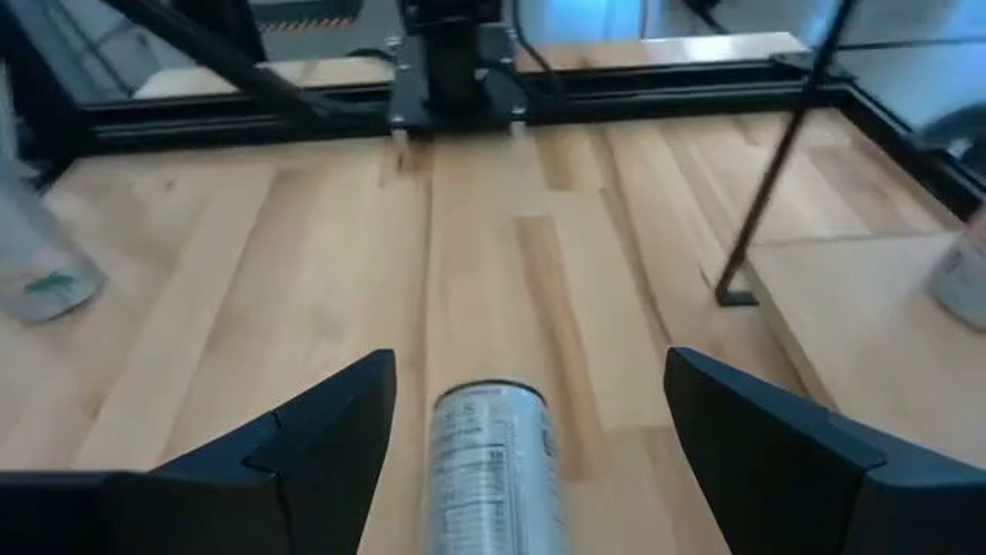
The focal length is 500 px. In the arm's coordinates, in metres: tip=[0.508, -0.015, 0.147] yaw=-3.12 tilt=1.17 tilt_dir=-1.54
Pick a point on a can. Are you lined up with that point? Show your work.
Can: at (489, 455)
Going straight down, the gripper lands at: (527, 528)
Error right in the image ≈ -0.013 m
Error up in the image ≈ 0.026 m
Image right, in the arm's axes = (cos(yaw), sin(yaw)) = (cos(-3.12), sin(-3.12)) = (-1.000, -0.022)
Image up, in the arm's axes = (-sin(yaw), cos(yaw)) = (0.022, -1.000)
Move = error right × image right + error up × image up = -0.013 × (-1.000, -0.022) + 0.026 × (0.022, -1.000) = (0.014, -0.026) m
Goal = tip + move = (0.508, -0.015) + (0.014, -0.026) = (0.522, -0.041) m
Length of the move = √(0.014² + (-0.026)²) = 0.030 m
Lined up (within 0.02 m)? 0.030 ≥ 0.02, so no
